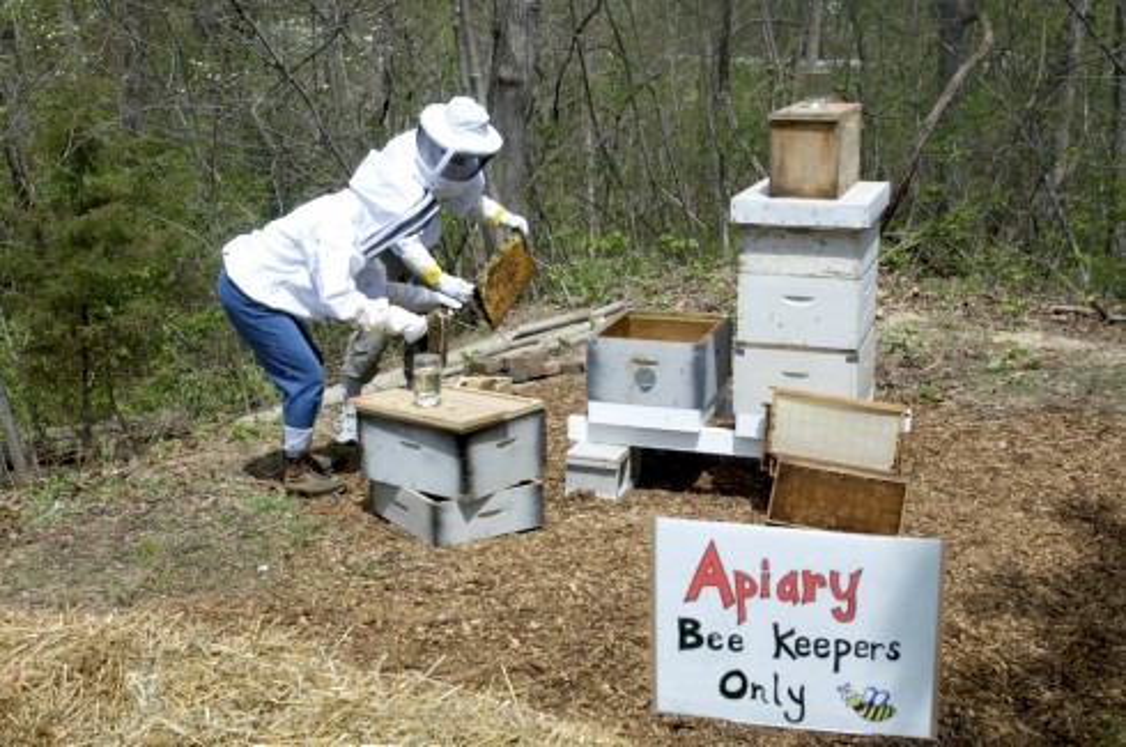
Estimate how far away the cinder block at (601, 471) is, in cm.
533.6
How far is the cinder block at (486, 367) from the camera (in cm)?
727.1
